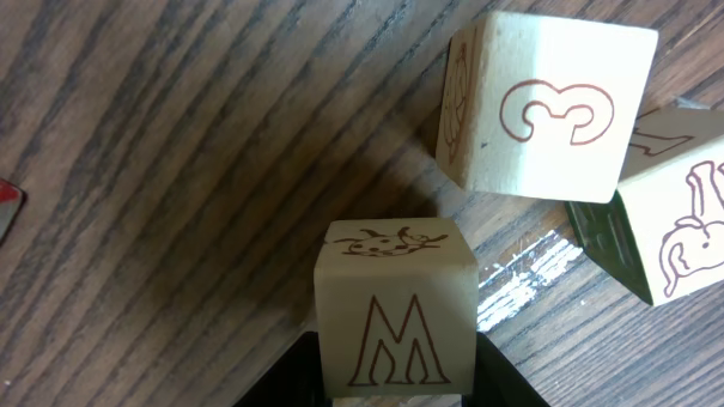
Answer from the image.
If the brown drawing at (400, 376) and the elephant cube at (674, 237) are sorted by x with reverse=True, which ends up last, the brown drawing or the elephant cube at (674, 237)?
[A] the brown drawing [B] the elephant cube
[A]
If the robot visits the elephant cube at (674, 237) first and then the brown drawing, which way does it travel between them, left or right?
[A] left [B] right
[A]
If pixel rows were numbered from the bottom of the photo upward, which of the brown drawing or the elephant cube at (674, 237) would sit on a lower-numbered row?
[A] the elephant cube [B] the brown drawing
[B]
